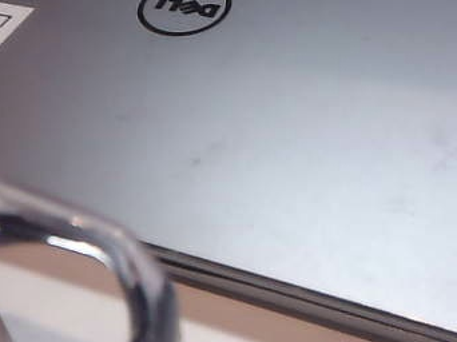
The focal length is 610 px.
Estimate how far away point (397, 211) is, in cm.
18.1
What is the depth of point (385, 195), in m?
0.185
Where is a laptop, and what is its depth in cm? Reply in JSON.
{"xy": [329, 91], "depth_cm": 21.7}
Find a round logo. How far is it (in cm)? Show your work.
Location: (183, 7)
Opposite edges: (138, 7), (230, 7)
Apparent size = 230 - 138 = 92 px
Real size ≈ 4.0 cm
Distance = focal length * real size / apparent size = 610 * 4.0 / 92 = 26.5 cm
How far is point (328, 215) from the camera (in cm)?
18.2
